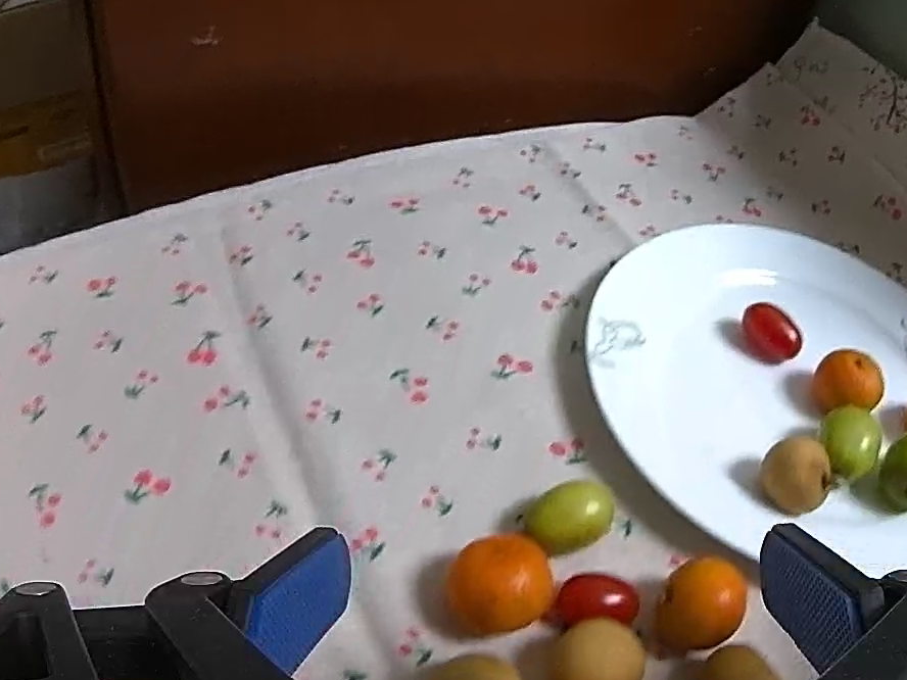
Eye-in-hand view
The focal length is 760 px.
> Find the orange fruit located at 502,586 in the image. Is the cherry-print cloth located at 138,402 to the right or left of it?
left
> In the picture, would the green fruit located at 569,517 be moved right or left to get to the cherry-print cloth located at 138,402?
left
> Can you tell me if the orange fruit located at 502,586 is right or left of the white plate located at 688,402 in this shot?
left
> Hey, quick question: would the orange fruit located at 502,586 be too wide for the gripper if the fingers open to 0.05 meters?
no
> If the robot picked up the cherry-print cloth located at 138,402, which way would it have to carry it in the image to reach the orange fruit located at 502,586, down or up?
down
